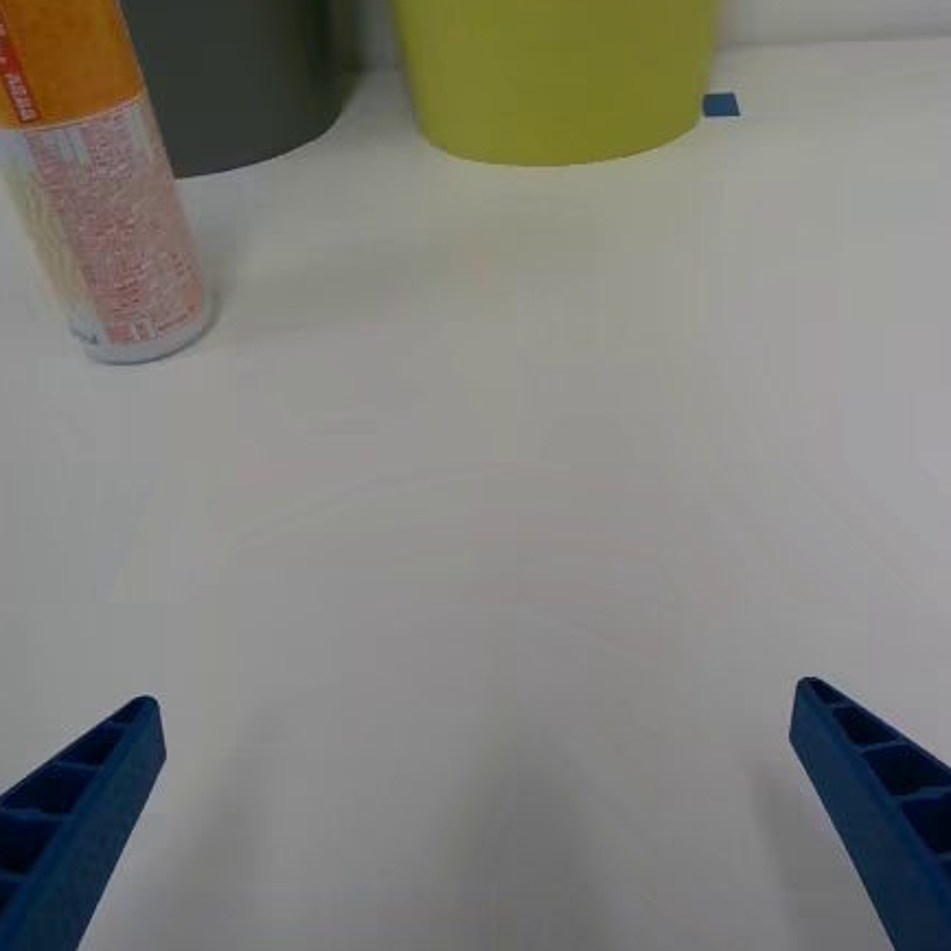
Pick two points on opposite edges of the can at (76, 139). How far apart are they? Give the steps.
Physical size: about 4.8 cm
Opposite edges: (1, 164), (151, 116)
Apparent size = sqrt((151 - 1)^2 + (164 - 116)^2) = 157 px
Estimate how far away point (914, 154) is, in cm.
40.6
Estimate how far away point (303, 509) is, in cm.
24.6
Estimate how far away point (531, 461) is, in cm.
25.4
